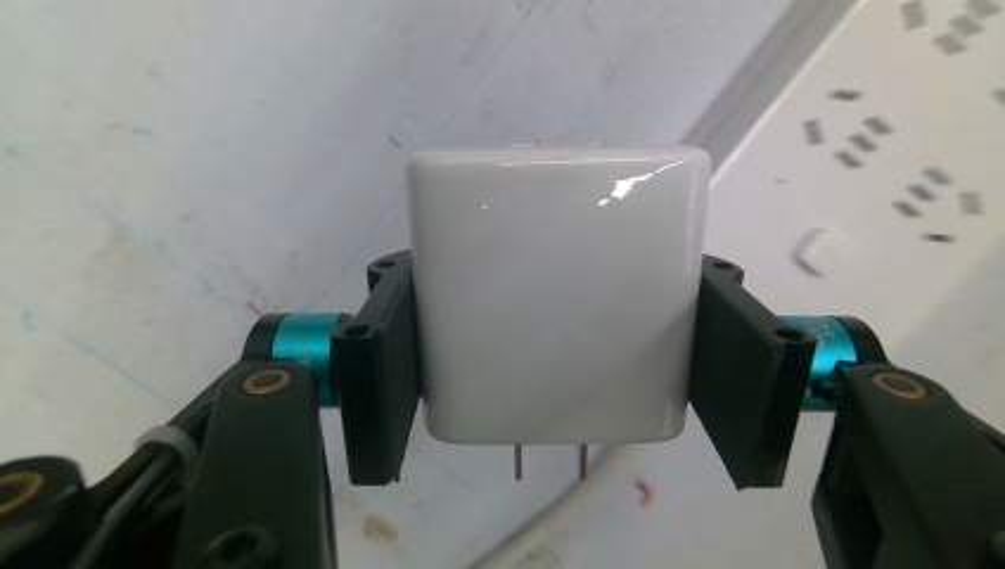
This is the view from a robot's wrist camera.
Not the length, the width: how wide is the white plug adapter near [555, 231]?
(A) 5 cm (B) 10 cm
(A) 5 cm
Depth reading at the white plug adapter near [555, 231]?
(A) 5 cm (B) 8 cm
(B) 8 cm
